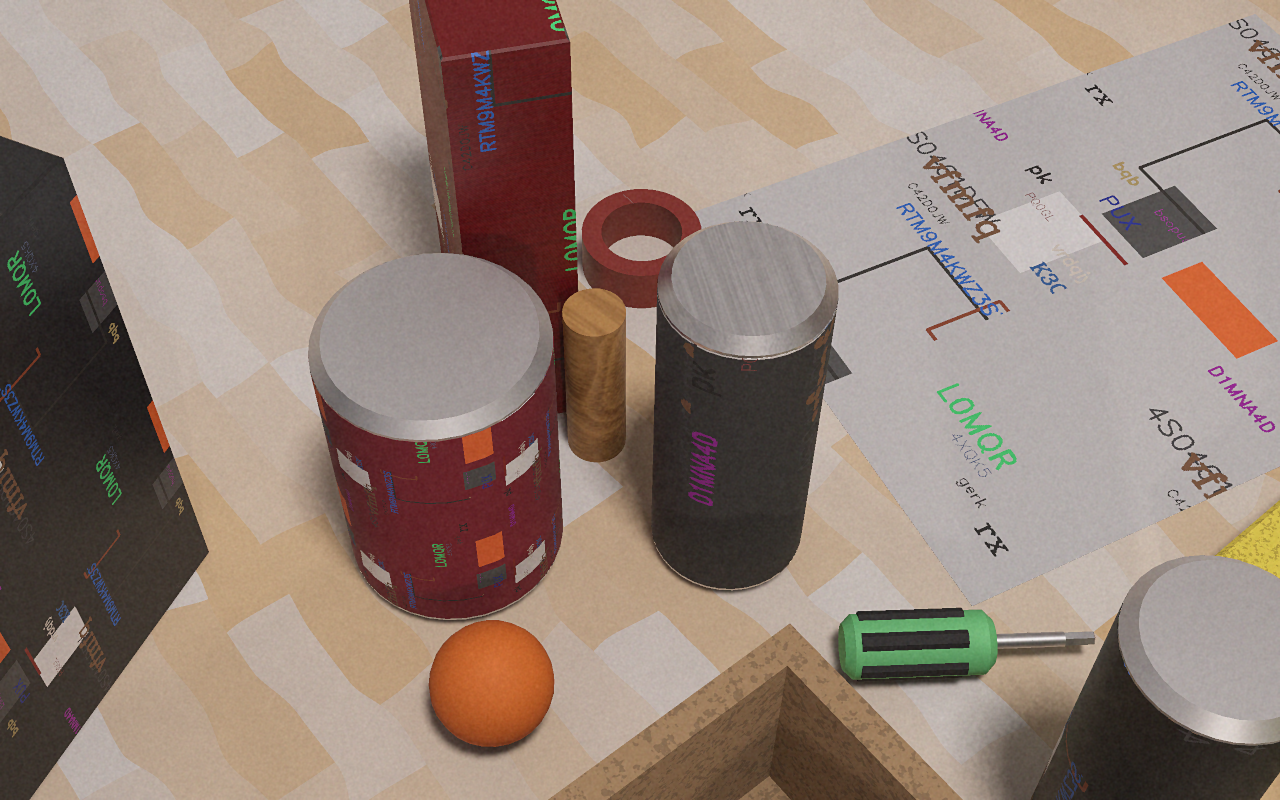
Prompt: Of the two, pixel (1275, 691) and the screwdriver at pixel (932, 643), which one is farther back? Reply in plain English.
Response: The screwdriver at pixel (932, 643) is further away.

Prompt: Range to the cylinder at pixel (595, 373)? Reply in plain English.
Response: 21.8 in.

Prompt: Next, the distance between the screwdriver at pixel (932, 643) and the ball at pixel (491, 683). Reply in plain English.
Response: Estimated: 5.6 in.

Prompt: Compute the depth difference, pixel (979, 279) minus the ball at pixel (491, 683). Reply in plain English.
Response: 6.1 in.

Prompt: From the camera, how far is pixel (844, 326)? Reply in plain English.
Response: 25.0 in from the camera.

Prompt: distance camera pixel (236, 41)
Reply in plain English.
Response: Roughly 29.1 in from the viewpoint.

